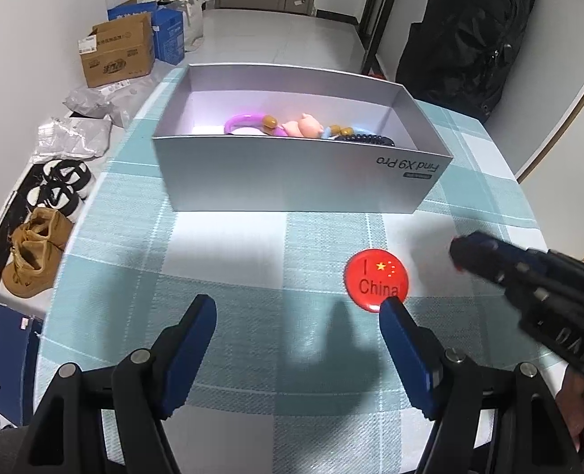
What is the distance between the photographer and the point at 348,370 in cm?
13.6

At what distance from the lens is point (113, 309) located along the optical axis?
13.3 centimetres

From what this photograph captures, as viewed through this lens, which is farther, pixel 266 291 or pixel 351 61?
pixel 351 61

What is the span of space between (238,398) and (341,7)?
8.414 feet

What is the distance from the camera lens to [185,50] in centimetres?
113.0

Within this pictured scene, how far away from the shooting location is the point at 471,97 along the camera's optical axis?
0.387m

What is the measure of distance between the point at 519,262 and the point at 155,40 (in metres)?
1.272

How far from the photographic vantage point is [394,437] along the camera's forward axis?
0.379 ft

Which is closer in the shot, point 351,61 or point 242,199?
point 242,199

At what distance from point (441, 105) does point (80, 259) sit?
594 millimetres

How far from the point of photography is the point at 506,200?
234 mm

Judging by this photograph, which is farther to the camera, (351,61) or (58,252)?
(351,61)

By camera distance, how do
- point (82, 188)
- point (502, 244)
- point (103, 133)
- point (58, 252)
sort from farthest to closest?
1. point (103, 133)
2. point (82, 188)
3. point (58, 252)
4. point (502, 244)

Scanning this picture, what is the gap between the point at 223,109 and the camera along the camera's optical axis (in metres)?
0.208

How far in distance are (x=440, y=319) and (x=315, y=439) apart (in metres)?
0.108

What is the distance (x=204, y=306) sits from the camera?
0.340 feet

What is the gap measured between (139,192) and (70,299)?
9.0cm

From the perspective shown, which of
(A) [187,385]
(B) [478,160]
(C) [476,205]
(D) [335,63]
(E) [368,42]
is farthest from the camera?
(E) [368,42]

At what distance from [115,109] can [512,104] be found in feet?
3.593

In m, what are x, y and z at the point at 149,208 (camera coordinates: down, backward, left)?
(-0.019, -0.171, 0.098)

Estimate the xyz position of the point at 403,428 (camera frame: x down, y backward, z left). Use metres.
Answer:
(0.108, -0.118, -0.062)

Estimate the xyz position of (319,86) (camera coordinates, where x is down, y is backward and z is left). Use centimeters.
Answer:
(-12.2, -19.9, -2.2)

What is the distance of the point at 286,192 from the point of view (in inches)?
6.62
